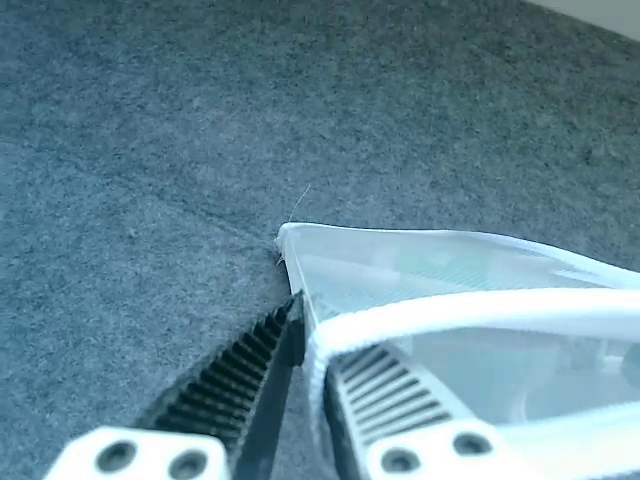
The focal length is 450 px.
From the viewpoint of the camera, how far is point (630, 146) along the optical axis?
0.35m

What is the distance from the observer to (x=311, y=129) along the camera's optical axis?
13.37 inches

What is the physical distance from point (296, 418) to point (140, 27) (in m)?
0.32

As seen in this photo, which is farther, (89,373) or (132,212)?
(132,212)

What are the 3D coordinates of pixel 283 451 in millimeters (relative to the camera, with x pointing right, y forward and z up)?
(-21, 264, -124)

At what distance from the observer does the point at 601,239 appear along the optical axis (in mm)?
325

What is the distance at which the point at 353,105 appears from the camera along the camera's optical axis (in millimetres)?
349

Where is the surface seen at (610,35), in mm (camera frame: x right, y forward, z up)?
(253, 391, 177)

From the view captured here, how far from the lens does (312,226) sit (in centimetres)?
31.2

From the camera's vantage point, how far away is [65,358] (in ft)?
0.90

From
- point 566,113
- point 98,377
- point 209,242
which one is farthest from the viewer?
point 566,113

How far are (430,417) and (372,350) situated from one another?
2.3 cm

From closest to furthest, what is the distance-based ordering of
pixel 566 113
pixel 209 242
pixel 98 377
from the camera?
pixel 98 377 → pixel 209 242 → pixel 566 113

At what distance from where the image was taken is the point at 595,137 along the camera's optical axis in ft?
1.16

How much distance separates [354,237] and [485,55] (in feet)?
0.66

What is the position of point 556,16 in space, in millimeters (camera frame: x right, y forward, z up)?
(207, 395, 194)

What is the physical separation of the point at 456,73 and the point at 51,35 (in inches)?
12.66

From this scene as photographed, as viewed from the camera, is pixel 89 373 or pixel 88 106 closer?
pixel 89 373

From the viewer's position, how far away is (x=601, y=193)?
13.29 inches

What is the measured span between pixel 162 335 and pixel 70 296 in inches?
2.53

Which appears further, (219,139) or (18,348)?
(219,139)

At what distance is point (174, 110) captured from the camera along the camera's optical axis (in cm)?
33.7
